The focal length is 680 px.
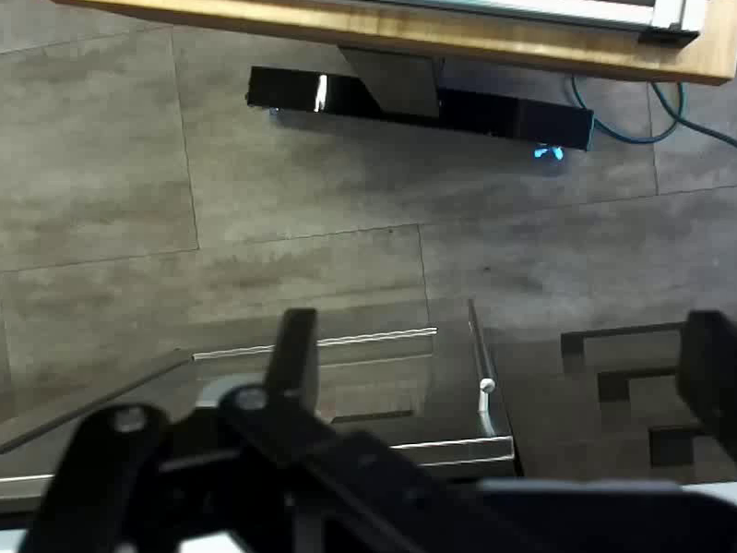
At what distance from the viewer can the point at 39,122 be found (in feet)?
4.55

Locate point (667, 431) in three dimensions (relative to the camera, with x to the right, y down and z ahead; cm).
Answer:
(26.4, 13.7, 60.1)

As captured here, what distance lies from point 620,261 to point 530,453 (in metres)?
0.74

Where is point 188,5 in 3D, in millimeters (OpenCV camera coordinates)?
(-148, -224, 554)

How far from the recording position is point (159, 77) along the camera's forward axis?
1.35m

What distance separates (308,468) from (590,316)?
4.117ft

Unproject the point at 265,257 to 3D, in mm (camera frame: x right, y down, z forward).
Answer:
(-205, -39, 1346)

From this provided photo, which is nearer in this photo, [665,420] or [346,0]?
[346,0]

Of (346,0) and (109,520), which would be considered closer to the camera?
(109,520)

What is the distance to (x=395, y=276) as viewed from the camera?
1315 millimetres

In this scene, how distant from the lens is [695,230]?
123.8 cm

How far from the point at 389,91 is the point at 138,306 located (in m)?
0.71

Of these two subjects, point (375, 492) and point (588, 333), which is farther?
point (588, 333)

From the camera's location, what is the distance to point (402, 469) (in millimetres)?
92

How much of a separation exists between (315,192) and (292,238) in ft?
0.33

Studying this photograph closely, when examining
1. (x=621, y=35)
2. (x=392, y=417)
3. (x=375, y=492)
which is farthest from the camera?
(x=392, y=417)

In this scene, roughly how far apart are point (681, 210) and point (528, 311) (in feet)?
1.09

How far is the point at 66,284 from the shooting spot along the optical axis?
1405 millimetres

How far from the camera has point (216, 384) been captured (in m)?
0.95

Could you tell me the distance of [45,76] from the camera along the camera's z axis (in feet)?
4.53

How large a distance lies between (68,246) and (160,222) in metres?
0.21

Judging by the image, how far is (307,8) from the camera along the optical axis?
1.777ft

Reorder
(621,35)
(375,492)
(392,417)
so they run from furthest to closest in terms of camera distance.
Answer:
(392,417) > (621,35) > (375,492)
